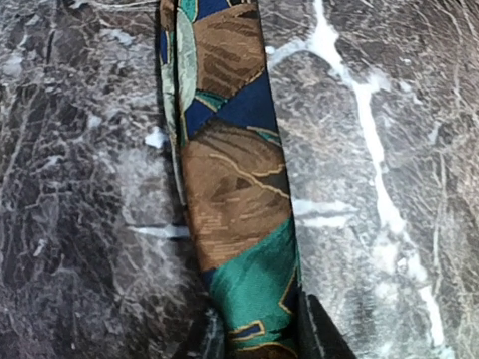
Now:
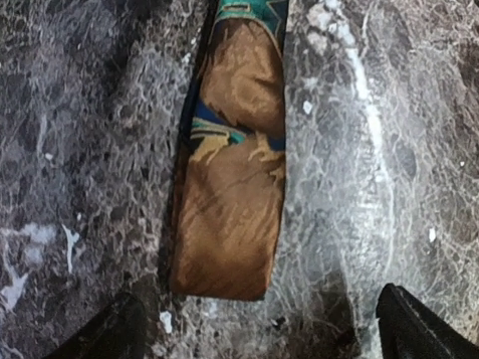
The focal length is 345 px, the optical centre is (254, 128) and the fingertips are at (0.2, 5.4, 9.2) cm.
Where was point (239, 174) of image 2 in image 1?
out of view
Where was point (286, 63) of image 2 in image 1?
[355, 335]
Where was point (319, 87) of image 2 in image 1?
[394, 351]
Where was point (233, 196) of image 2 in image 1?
out of view
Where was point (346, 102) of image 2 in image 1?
[423, 355]
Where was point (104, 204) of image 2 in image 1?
out of view
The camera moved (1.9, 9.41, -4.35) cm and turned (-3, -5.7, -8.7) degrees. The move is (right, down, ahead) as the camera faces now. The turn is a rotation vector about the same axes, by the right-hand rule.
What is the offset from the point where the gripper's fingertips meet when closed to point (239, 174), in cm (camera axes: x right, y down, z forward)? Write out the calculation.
Same point in image 1: out of view, so can't triangulate
Estimated depth ≈ 10.2 cm
Right of the camera = (x - centre x) · depth / focal length = (239 - 254) · 10.2 / 345 = -0.4 cm
Down from the camera = (y - centre y) · depth / focal length = (174 - 128) · 10.2 / 345 = 1.4 cm
From the fingertips = (right, down, depth) - fingertips = (-0.4, 1.4, 10.2) - (0.2, 5.4, 9.2) = (-0.6, -4.0, 1.0) cm
Between the fingers? no
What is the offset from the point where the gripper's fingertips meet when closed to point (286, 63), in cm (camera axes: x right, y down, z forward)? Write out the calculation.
Same point in image 1: (355, 335)
Lens distortion: too large to triangulate
Estimated depth ≈ 13.9 cm
Right of the camera = (x - centre x) · depth / focal length = (286 - 254) · 13.9 / 345 = 1.3 cm
Down from the camera = (y - centre y) · depth / focal length = (63 - 128) · 13.9 / 345 = -2.6 cm
From the fingertips = (right, down, depth) - fingertips = (1.3, -2.6, 13.9) - (0.2, 5.4, 9.2) = (1.1, -8.0, 4.7) cm
Between the fingers? no
